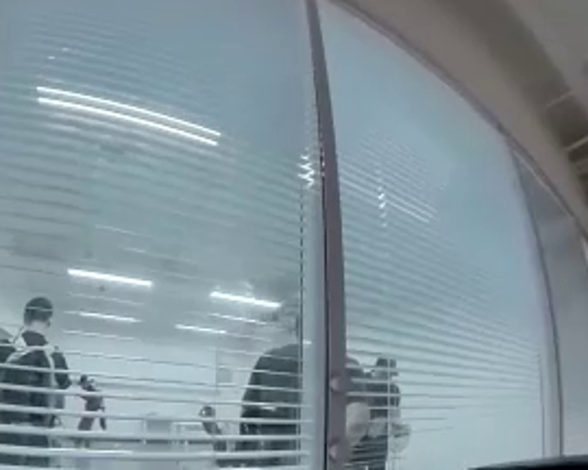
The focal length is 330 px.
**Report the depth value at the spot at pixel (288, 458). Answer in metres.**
0.352 metres.

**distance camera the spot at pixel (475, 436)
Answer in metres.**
0.572 metres.

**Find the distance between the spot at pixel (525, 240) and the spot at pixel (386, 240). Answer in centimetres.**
79.9 centimetres.

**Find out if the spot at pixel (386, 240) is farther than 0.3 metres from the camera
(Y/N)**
Y.

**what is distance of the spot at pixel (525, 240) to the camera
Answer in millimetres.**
1100 millimetres.

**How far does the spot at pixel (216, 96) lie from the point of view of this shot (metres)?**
0.567 metres.

